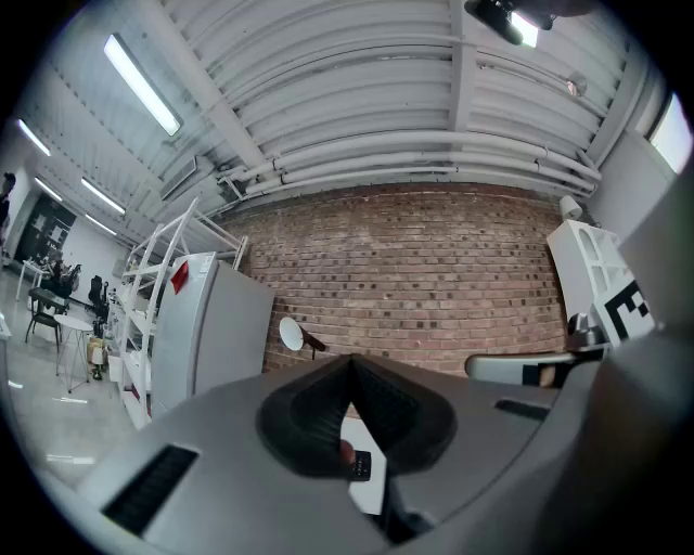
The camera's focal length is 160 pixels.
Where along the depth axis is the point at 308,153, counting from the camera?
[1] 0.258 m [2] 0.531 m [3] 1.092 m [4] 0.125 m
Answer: 3
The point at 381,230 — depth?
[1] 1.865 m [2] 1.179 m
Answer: 2
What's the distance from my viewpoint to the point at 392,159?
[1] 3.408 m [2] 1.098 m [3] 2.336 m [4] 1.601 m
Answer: 2
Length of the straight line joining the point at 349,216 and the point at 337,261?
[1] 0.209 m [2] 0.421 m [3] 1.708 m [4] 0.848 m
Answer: 2
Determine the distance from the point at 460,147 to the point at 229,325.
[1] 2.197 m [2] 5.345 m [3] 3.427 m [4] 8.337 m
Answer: 1
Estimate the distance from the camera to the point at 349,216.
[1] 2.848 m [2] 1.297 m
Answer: 2
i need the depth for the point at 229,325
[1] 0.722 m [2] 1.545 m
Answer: 1
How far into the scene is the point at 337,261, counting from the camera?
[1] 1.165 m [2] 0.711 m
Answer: 1
